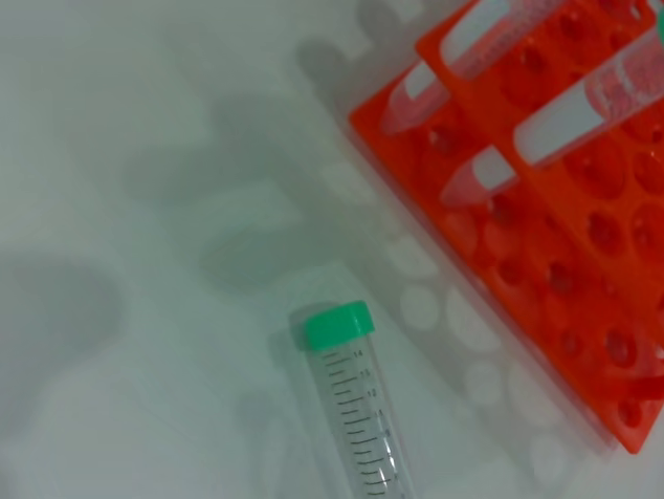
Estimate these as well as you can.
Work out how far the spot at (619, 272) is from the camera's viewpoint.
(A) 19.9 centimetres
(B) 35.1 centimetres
(A)
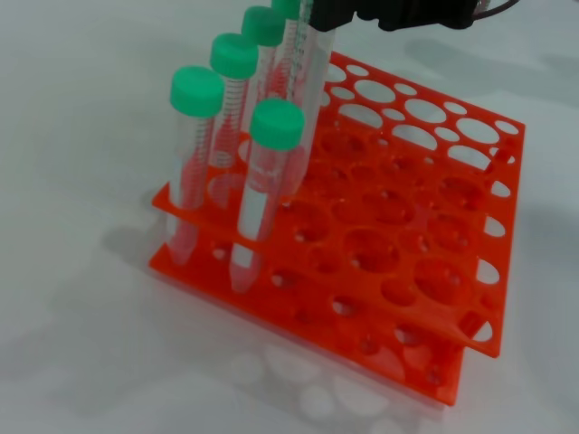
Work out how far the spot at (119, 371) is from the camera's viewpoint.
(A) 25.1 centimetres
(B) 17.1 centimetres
(A)
